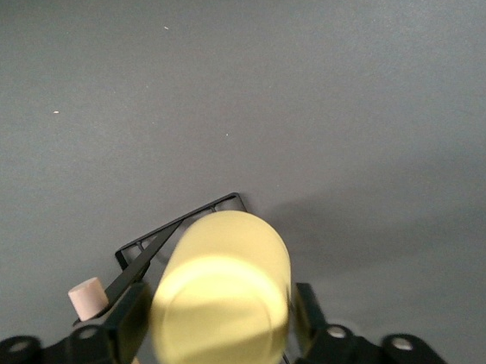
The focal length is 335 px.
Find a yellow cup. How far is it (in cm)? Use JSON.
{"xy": [221, 300], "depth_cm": 12.8}
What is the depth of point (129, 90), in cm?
30.9
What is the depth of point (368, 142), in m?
0.307
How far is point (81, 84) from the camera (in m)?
0.310
